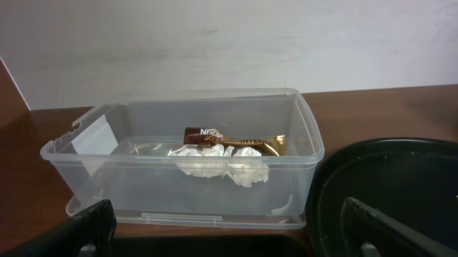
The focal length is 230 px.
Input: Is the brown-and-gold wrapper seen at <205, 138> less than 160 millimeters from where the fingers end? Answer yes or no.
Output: No.
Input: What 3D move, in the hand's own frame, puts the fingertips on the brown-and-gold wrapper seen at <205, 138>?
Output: Left by 38 millimeters, down by 107 millimeters and forward by 262 millimeters.
